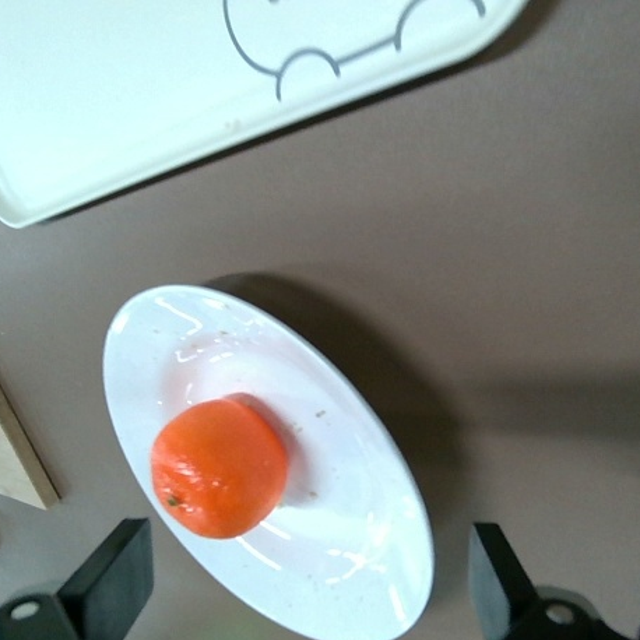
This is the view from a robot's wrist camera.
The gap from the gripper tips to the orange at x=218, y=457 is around 4 in.
